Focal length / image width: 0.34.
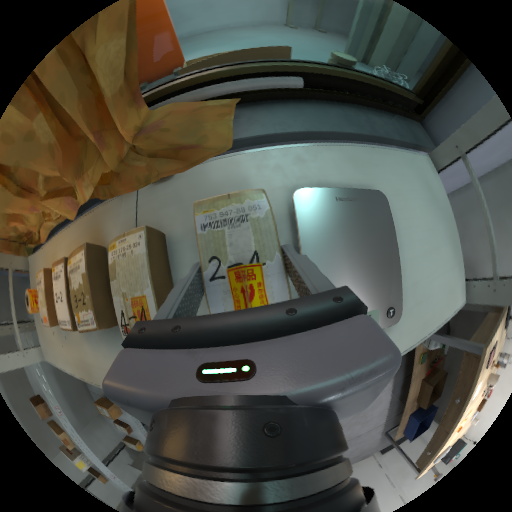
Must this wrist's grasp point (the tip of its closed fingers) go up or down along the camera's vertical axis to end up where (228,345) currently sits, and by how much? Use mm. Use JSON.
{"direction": "down", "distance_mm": 25}

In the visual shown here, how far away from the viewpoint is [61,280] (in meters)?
0.184

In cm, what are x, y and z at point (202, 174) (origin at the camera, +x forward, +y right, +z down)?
(25.3, -8.6, -13.2)

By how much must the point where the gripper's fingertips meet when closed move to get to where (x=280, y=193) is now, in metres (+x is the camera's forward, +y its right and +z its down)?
(0.059, 0.049, -0.100)

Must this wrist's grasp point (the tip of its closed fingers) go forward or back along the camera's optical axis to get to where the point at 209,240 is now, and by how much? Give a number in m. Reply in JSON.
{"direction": "back", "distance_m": 0.022}

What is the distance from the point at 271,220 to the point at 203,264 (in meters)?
0.077

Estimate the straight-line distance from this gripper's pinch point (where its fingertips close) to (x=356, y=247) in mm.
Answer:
156

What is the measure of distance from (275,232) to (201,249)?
0.073 metres

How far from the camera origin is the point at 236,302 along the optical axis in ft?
0.505

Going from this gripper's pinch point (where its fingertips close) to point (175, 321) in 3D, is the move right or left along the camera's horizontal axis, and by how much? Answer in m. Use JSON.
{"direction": "left", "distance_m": 0.024}

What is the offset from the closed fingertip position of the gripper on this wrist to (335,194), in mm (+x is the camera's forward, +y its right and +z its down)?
(38, 128, -97)

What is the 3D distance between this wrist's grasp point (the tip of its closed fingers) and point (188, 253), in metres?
0.100

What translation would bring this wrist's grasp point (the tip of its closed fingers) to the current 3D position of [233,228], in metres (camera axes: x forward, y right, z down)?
(-0.021, -0.008, -0.034)

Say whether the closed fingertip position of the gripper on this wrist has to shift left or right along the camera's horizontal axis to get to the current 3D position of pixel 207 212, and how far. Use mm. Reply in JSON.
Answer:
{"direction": "left", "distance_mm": 35}

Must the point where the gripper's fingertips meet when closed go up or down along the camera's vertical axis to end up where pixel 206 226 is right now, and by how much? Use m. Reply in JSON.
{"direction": "up", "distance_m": 0.037}

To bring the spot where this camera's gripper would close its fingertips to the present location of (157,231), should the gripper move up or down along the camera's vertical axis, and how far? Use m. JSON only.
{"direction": "up", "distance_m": 0.042}

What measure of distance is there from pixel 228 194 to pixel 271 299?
0.111 meters

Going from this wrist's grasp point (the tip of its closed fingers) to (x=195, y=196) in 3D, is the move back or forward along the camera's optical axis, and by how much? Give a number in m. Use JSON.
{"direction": "forward", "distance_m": 0.063}

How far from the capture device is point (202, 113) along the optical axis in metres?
0.235

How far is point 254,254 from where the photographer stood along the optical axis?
16.0 centimetres
